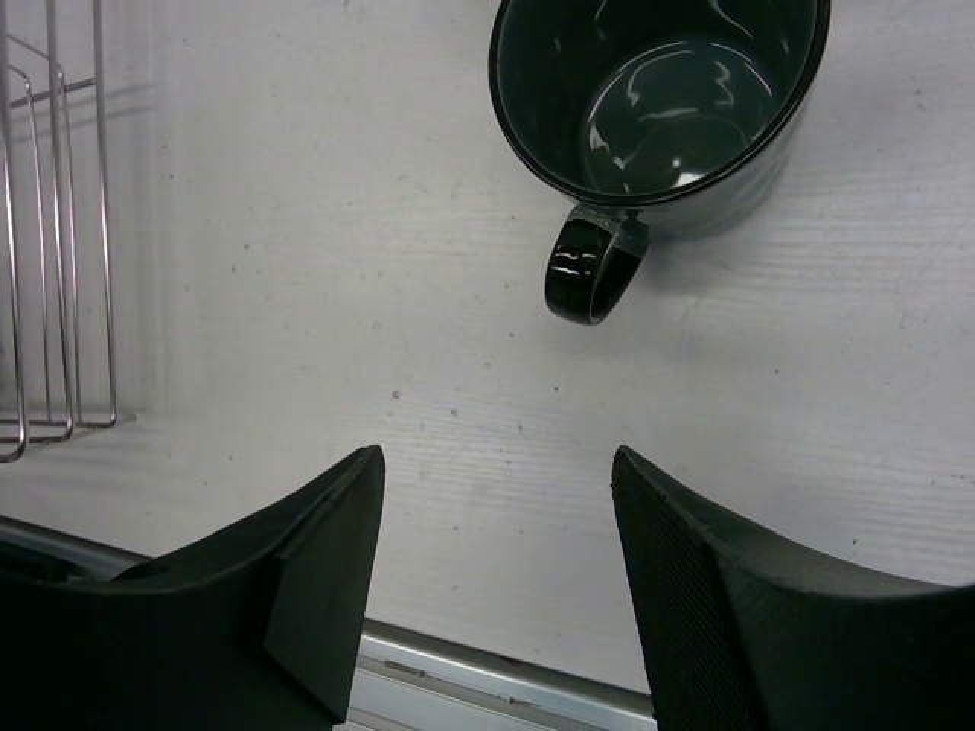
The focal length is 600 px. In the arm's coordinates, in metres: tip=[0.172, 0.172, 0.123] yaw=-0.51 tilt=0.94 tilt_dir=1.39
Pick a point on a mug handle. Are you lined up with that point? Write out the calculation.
Mug handle: at (597, 255)
Spot straight below the gripper: (605, 417)
Error right in the image ≈ 0.018 m
Error up in the image ≈ 0.052 m
Image right, in the arm's axes = (cos(yaw), sin(yaw)) = (cos(-0.51), sin(-0.51)) = (0.873, -0.488)
Image up, in the arm's axes = (-sin(yaw), cos(yaw)) = (0.488, 0.873)
Move = error right × image right + error up × image up = 0.018 × (0.873, -0.488) + 0.052 × (0.488, 0.873) = (0.041, 0.037) m
Goal = tip + move = (0.172, 0.172) + (0.041, 0.037) = (0.213, 0.209) m
Length of the move = √(0.041² + 0.037²) = 0.055 m
Lined up (within 0.02 m)? 0.055 ≥ 0.02, so no
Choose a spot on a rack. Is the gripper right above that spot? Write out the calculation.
Rack: at (35, 137)
Spot straight below the gripper: (605, 417)
Error right in the image ≈ -0.375 m
Error up in the image ≈ 0.173 m
Image right, in the arm's axes = (cos(yaw), sin(yaw)) = (cos(-0.51), sin(-0.51)) = (0.873, -0.488)
Image up, in the arm's axes = (-sin(yaw), cos(yaw)) = (0.488, 0.873)
Move = error right × image right + error up × image up = -0.375 × (0.873, -0.488) + 0.173 × (0.488, 0.873) = (-0.243, 0.334) m
Goal = tip + move = (0.172, 0.172) + (-0.243, 0.334) = (-0.071, 0.506) m
Length of the move = √((-0.243)² + 0.334²) = 0.413 m
Lined up (within 0.02 m)? 0.413 ≥ 0.02, so no
